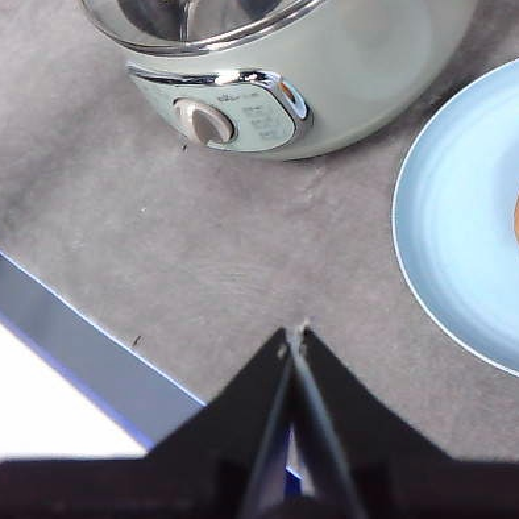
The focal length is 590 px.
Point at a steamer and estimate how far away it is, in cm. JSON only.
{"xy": [362, 61], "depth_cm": 33.2}
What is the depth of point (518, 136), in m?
0.36
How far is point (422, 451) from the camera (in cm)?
8.2
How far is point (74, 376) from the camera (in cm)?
45.3
